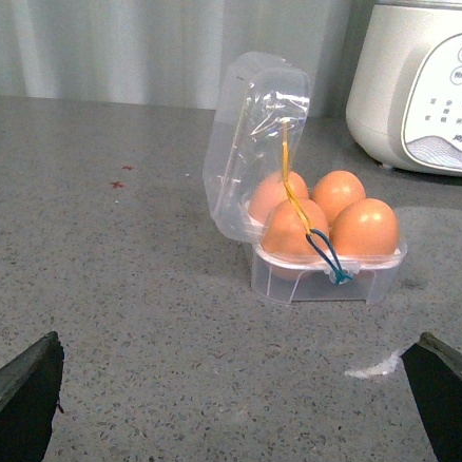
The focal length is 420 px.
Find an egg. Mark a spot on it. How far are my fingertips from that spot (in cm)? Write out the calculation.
Where the fingertips would meet: at (233, 348), depth ~ 10.2 cm
Egg: at (364, 231), depth ~ 25.5 cm
Ahead = object depth - fingertip depth = 25.5 - 10.2 = 15.3 cm
Right of the fingertips ~ 9.3 cm
Down from the fingertips ~ -3.9 cm
Distance = sqrt(ahead**2 + right**2 + down**2) = sqrt(15.3**2 + 9.3**2 + (-3.9)**2) = 18.3 cm
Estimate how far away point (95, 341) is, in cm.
23.6
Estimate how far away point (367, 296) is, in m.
0.273
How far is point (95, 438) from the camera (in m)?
0.186
